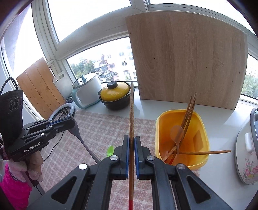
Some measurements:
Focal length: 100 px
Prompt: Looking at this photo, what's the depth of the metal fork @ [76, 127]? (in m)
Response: 0.170m

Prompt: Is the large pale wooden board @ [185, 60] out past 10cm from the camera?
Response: yes

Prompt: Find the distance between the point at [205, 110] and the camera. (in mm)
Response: 366mm

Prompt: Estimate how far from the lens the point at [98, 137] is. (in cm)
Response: 40.4cm

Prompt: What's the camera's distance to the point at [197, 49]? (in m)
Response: 0.252m

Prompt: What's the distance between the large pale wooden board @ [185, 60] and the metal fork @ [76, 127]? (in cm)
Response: 41.9cm

